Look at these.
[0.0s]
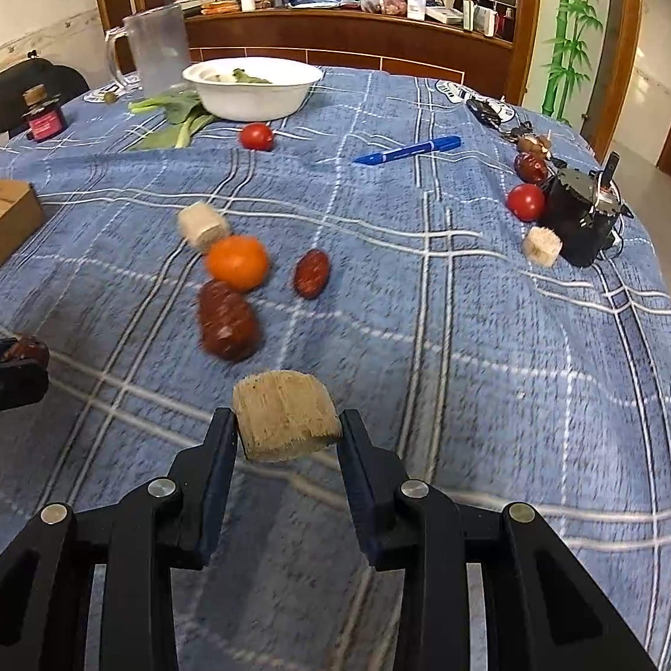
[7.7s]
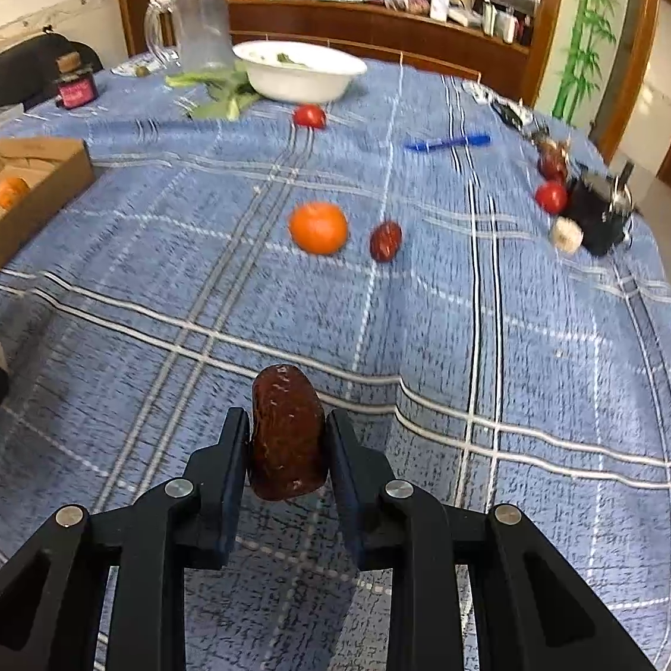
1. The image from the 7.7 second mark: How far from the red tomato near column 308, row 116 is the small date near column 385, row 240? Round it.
Roughly 18 cm.
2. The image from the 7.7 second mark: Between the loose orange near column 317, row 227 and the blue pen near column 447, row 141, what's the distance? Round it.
Estimated: 22 cm.
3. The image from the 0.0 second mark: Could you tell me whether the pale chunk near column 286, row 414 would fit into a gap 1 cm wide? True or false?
false
